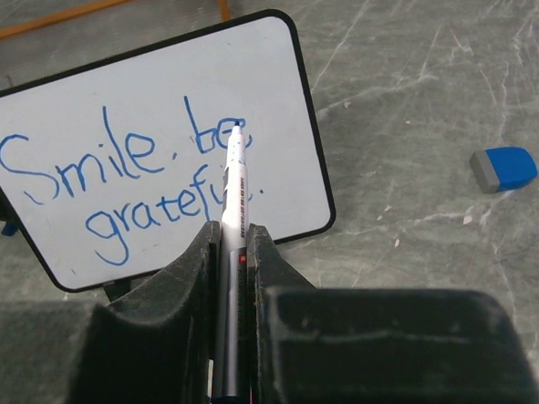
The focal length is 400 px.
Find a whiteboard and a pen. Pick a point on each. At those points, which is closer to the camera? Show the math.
Whiteboard: pixel (98, 139), depth ≈ 34.4 cm
Pen: pixel (229, 363), depth ≈ 9.9 cm
Comparison: 9.9 < 34.4
Answer: pen
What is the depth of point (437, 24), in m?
0.533
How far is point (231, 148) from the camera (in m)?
0.179
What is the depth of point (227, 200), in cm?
15.4
